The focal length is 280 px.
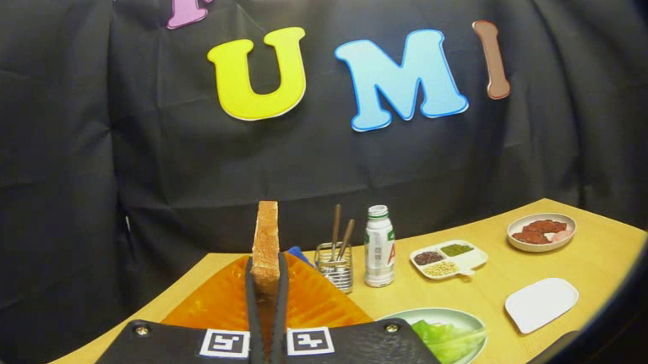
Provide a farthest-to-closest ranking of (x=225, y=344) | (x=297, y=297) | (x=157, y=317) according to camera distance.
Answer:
(x=157, y=317), (x=297, y=297), (x=225, y=344)

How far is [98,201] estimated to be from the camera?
690 millimetres

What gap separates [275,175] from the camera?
76.1 cm

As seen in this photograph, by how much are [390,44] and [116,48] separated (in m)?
0.980

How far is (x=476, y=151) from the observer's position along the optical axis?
0.734 m

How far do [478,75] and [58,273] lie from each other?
1.424 meters

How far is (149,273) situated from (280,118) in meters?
0.808

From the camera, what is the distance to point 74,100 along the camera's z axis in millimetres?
576

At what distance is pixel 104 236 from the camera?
2.294 ft

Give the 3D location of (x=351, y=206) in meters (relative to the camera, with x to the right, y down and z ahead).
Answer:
(0.079, 0.079, 0.769)

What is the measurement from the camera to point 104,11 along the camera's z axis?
61.0 centimetres

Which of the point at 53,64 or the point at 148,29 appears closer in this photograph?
the point at 53,64

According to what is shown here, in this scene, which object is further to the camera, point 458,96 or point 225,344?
point 458,96

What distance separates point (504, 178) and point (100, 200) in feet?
4.322

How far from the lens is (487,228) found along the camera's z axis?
2.292 feet

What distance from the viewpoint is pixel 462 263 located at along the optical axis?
1.773 feet

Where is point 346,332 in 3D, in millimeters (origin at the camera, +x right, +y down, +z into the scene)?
(10, 55, 76)
